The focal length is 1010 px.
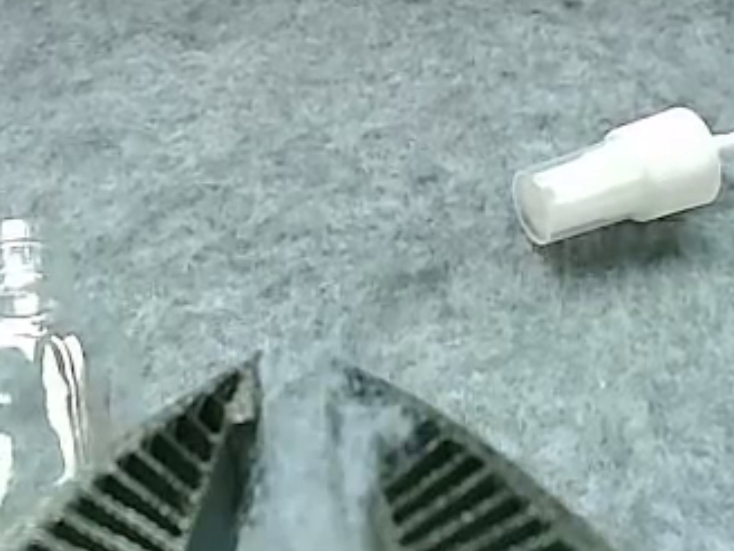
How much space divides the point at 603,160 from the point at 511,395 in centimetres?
5.6

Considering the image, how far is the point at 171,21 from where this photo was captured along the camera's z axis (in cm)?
26.0

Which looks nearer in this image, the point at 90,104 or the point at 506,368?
the point at 506,368

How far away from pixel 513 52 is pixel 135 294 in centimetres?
11.7

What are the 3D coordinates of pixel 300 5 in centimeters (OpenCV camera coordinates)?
(-1.8, -7.2, 26.6)

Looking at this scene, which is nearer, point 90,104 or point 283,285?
point 283,285

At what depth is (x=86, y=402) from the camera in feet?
0.668

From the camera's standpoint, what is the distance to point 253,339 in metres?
0.213

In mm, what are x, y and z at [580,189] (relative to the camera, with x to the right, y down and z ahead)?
(46, -19, 222)

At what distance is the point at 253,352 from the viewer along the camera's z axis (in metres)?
0.212

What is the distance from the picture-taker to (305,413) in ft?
0.675

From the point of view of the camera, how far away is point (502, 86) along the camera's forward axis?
0.256 m

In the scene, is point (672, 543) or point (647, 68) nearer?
point (672, 543)

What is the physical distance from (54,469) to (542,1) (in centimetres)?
17.4

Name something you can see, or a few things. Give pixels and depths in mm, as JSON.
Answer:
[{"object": "uncapped bottle", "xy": [1, 424], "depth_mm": 200}]

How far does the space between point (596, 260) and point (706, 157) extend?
32mm

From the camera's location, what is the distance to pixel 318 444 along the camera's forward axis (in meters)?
0.203

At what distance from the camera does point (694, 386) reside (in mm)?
216
